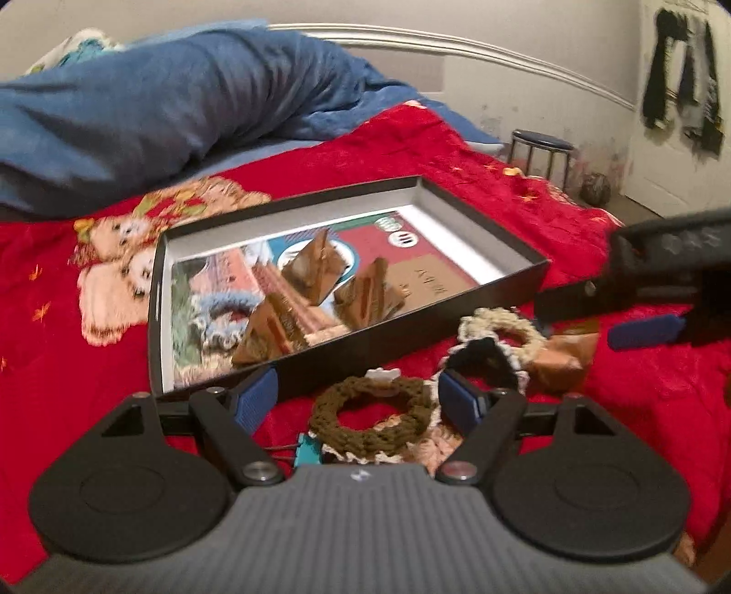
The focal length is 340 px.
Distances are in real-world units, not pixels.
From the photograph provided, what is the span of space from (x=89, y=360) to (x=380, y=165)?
1.674 ft

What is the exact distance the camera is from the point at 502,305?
265 mm

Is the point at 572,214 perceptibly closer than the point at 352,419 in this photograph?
No

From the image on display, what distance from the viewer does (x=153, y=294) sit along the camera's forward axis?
239mm

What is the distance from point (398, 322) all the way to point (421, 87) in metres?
1.327

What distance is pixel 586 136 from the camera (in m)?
1.736

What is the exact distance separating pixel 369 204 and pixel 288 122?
0.496m

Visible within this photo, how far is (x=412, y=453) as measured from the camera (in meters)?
0.177

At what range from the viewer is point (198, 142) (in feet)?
1.848

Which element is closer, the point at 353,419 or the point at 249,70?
the point at 353,419

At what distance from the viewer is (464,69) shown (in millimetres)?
1216

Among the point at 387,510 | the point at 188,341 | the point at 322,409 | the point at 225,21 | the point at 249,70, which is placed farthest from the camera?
the point at 225,21

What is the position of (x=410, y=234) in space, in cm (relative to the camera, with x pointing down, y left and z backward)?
(-6.0, -5.3, -36.4)

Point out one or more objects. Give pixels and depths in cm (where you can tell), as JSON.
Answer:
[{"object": "loose brown packet", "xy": [562, 357], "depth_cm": 19.7}, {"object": "small stool", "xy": [544, 146], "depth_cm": 121.7}, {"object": "red blanket", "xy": [457, 151], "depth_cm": 61.5}, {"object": "shallow black box", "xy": [389, 343], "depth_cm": 22.4}, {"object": "olive crochet ring", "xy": [334, 398]}, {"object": "bunched blue duvet", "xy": [160, 101], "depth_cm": 43.8}]

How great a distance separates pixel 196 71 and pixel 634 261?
2.164ft

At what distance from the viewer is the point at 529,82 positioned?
136.4 centimetres

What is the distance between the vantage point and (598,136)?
178.6 centimetres

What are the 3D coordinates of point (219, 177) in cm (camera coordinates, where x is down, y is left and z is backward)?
(-19.5, 24.4, -52.8)
